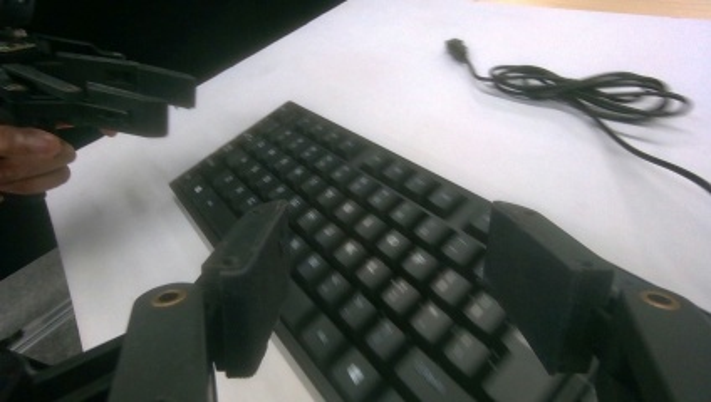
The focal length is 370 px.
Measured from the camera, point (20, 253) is 45.7 inches away.
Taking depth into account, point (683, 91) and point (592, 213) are 5.2 inches apart.
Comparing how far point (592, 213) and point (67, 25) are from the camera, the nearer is point (592, 213).
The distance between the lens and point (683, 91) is 9.7 inches.
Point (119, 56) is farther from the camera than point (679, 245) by 3.5 inches.
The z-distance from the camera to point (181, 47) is 19.1 inches.
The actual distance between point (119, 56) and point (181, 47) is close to 9.8 inches.
